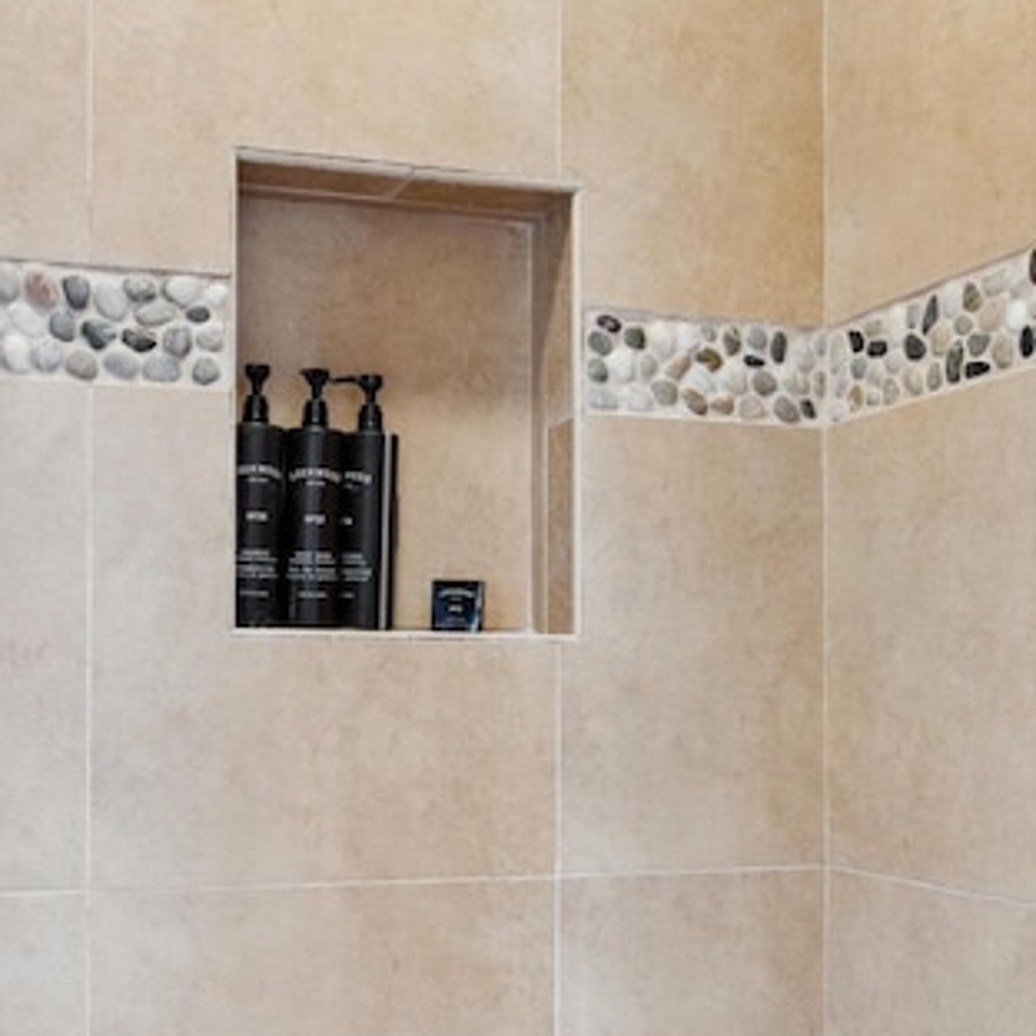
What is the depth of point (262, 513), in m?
1.513
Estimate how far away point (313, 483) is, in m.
1.514
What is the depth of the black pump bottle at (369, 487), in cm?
154.3
